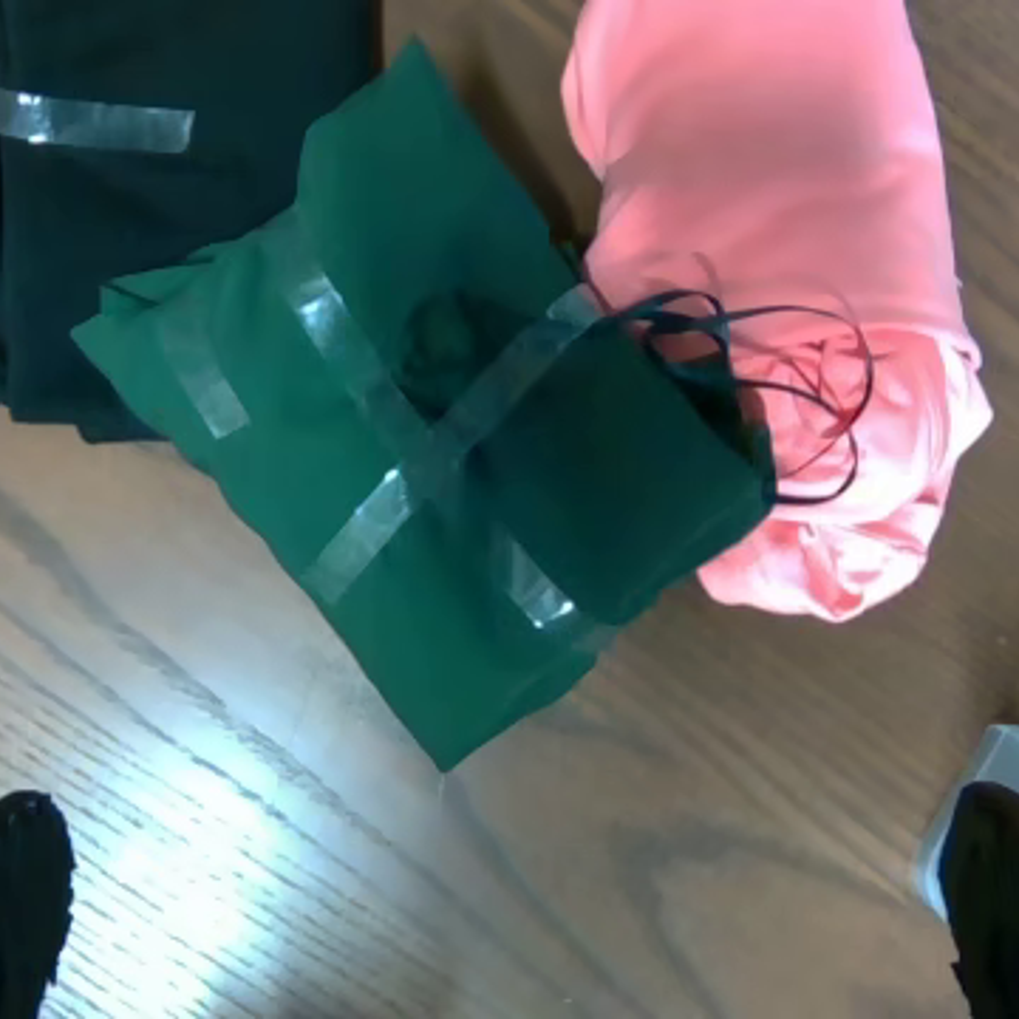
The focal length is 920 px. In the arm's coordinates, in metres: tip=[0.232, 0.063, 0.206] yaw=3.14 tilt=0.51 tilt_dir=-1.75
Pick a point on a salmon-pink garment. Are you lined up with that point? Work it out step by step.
Salmon-pink garment: pixel (748, 103)
Where the gripper would land: (423, 654)
Offset right in the image ≈ 0.098 m
Offset up in the image ≈ 0.171 m
Image right, in the arm's axes = (cos(yaw), sin(yaw)) = (cos(3.14), sin(3.14)) = (-1.000, 0.002)
Image up, in the arm's axes = (-sin(yaw), cos(yaw)) = (-0.002, -1.000)
Move = offset right × image right + offset up × image up = 0.098 × (-1.000, 0.002) + 0.171 × (-0.002, -1.000) = (-0.098, -0.171) m
Goal = tip + move = (0.232, 0.063) + (-0.098, -0.171) = (0.134, -0.108) m
Length of the move = √((-0.098)² + (-0.171)²) = 0.197 m
Lined up (within 0.02 m)? 0.197 ≥ 0.02, so no
